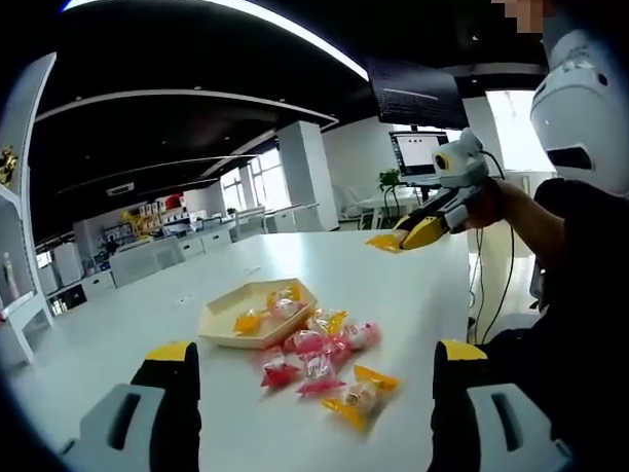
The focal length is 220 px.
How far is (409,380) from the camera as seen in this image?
0.167m

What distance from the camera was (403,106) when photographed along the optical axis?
2.405 ft

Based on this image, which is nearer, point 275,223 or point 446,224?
point 446,224

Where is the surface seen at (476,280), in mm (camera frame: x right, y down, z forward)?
(1413, 383, 1479)

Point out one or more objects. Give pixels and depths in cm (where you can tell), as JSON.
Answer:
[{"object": "white table", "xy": [289, 440]}, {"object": "bowl", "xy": [227, 319], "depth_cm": 35.4}]

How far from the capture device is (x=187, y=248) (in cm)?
211.1

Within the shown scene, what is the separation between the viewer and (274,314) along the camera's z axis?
320 millimetres

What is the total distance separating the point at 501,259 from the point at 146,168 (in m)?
6.482

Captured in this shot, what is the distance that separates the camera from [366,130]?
4.473 meters

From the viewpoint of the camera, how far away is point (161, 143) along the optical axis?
3152 mm

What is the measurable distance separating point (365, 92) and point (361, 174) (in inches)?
75.18

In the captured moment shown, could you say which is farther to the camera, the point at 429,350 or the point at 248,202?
the point at 248,202

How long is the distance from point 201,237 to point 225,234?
0.322m

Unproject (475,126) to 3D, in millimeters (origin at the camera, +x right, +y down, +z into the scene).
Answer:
(3141, -2148, 2967)

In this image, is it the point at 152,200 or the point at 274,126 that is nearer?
the point at 274,126

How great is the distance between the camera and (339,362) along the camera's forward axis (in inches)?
8.64

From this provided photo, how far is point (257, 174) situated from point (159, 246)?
468.9 cm

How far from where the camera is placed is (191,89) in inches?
77.60
